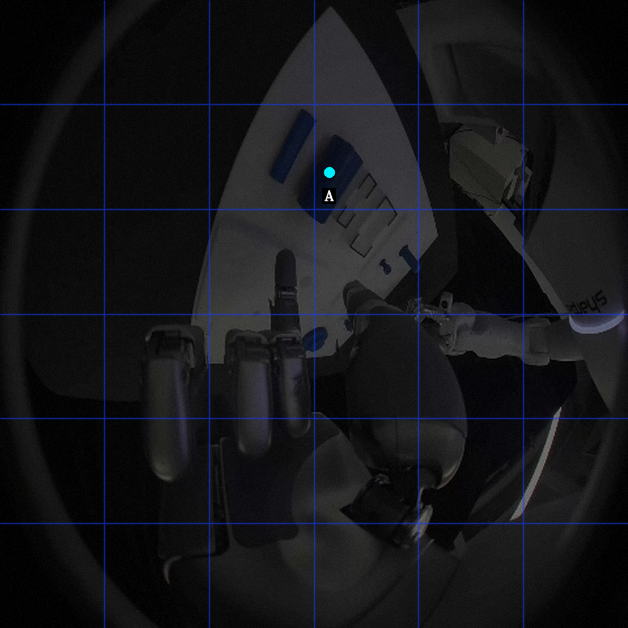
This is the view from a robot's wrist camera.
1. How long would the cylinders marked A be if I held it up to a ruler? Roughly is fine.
6 cm
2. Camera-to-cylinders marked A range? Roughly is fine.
13 cm
